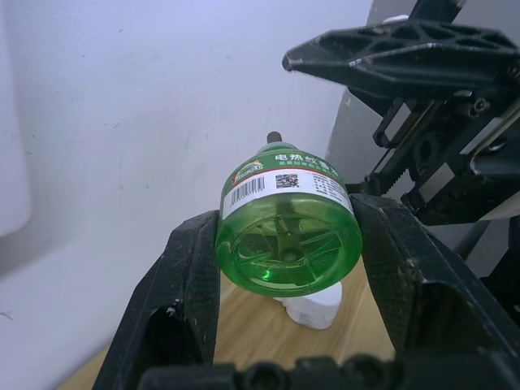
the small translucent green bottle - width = 4.9cm
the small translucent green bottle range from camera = 9.1cm
